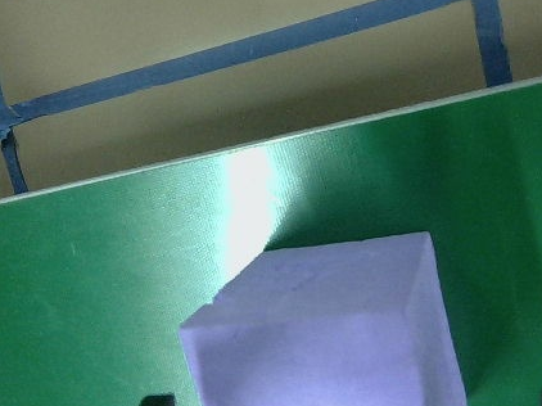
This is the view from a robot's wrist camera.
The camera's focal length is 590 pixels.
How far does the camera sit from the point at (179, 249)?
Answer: Maybe 8.6 in.
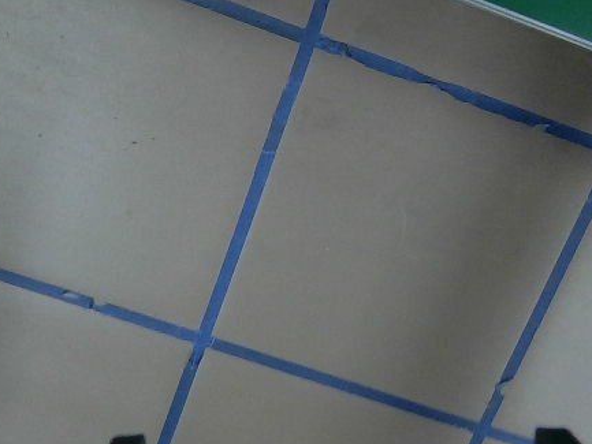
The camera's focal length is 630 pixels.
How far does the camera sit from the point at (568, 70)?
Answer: Maybe 17.6 in.
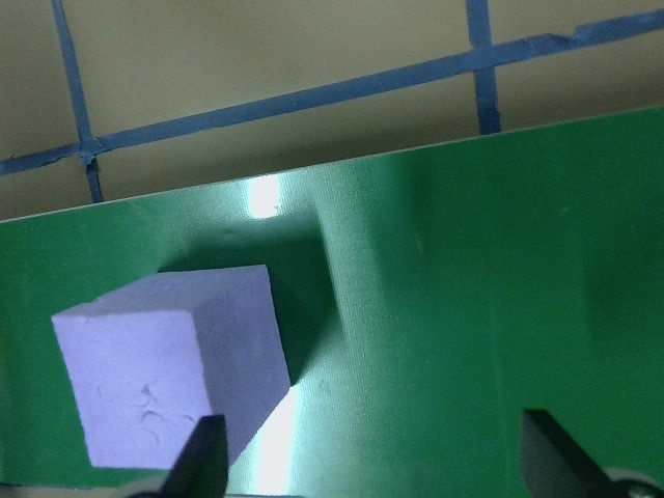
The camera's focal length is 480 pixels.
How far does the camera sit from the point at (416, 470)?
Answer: Maybe 8.2 in.
